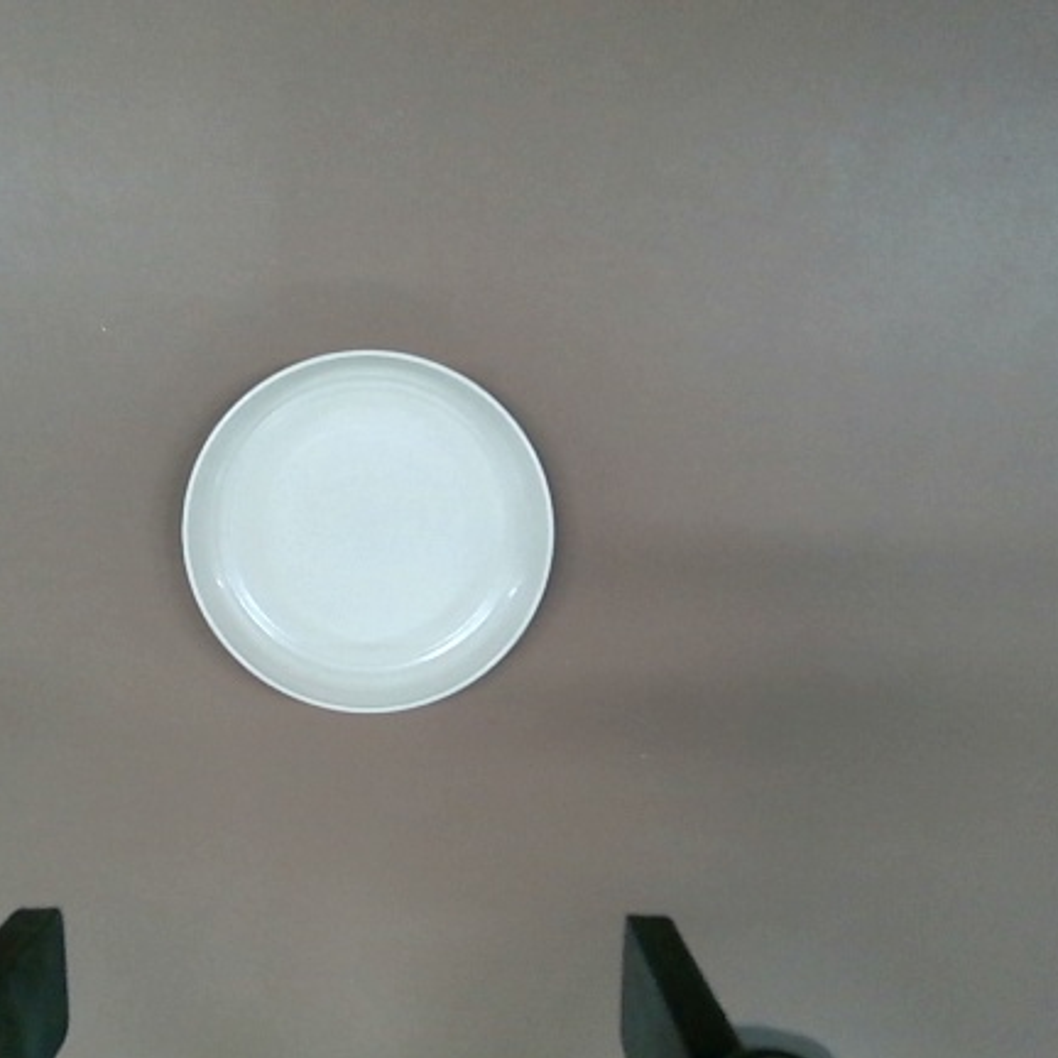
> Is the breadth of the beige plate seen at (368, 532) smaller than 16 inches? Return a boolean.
True
